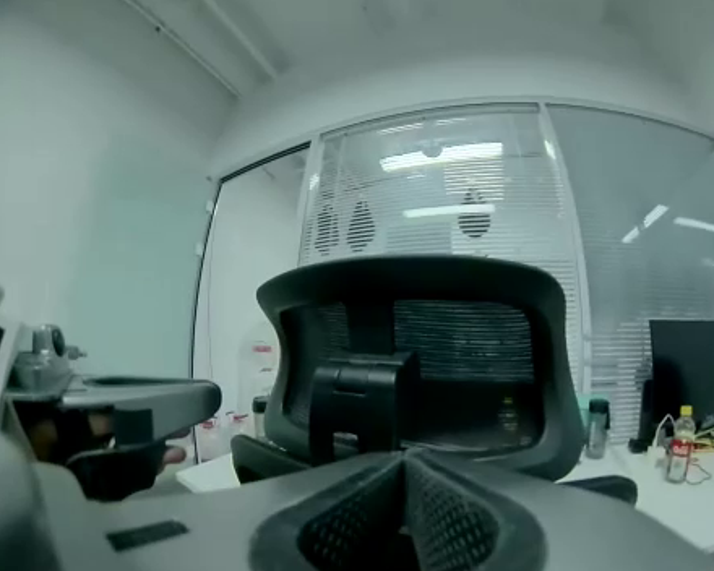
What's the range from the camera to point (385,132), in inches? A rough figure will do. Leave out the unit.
54
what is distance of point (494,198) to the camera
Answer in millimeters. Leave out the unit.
998
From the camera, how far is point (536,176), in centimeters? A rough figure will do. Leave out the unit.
93
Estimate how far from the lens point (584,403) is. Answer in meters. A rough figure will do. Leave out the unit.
0.56
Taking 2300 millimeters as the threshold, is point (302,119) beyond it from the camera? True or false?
false
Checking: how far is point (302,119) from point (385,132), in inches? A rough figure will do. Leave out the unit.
28
